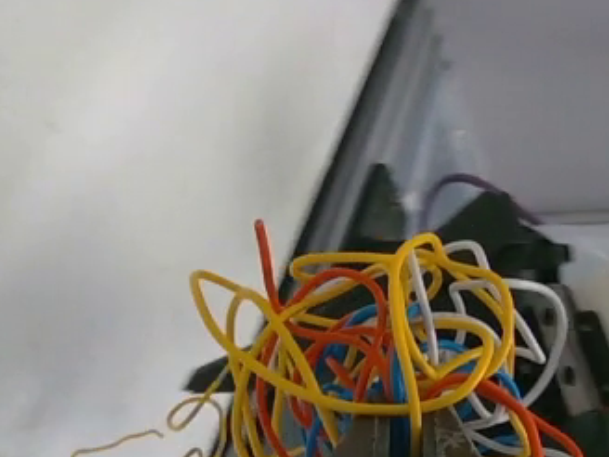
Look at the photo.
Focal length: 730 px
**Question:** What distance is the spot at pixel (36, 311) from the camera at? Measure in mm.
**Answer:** 300 mm.

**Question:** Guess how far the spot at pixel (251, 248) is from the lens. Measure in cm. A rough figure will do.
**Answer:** That's 43 cm.

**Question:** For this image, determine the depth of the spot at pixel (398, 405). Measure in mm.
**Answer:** Approximately 130 mm.

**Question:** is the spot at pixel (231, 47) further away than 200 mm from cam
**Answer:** Yes

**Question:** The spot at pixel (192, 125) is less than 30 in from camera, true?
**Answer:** Yes

